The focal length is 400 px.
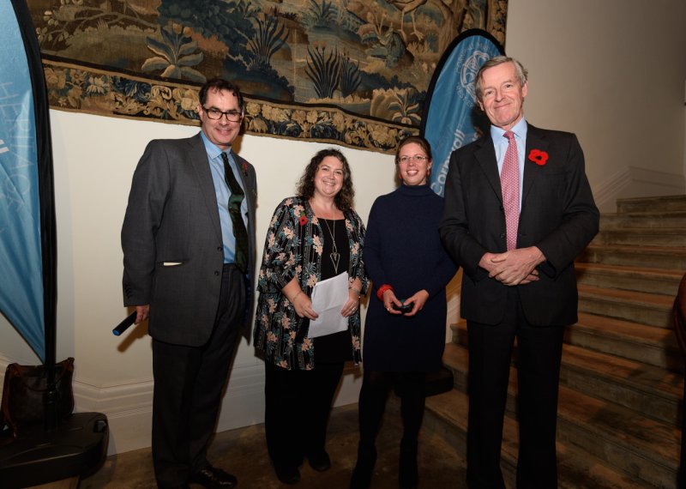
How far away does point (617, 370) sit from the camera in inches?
87.7

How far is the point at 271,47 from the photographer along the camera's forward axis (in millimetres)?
2451

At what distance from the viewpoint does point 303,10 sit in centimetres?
255

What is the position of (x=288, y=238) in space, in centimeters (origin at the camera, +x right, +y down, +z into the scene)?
(-25, -3, 189)

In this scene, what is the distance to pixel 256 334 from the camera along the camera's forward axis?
2.04 meters

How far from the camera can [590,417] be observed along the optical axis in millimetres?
2025

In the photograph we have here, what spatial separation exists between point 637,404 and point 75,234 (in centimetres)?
302

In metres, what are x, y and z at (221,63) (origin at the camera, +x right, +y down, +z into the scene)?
(-0.69, -1.03, 2.31)

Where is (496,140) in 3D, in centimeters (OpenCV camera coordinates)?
(62, -42, 162)

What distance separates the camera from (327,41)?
2.63m

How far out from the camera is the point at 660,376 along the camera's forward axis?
2113mm

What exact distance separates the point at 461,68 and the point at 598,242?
2055 millimetres

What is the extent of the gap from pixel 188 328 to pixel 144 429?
3.43 feet

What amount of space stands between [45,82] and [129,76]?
410 mm

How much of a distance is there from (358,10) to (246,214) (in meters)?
1.75

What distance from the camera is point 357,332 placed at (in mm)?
2053

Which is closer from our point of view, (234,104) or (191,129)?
(234,104)

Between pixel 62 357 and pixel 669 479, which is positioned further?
pixel 62 357

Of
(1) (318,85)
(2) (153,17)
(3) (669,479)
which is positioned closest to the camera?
(3) (669,479)

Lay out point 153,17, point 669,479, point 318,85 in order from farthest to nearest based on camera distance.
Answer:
point 318,85
point 153,17
point 669,479

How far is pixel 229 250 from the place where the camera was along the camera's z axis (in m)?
1.80

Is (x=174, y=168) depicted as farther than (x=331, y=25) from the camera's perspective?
No

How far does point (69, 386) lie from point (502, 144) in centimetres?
235
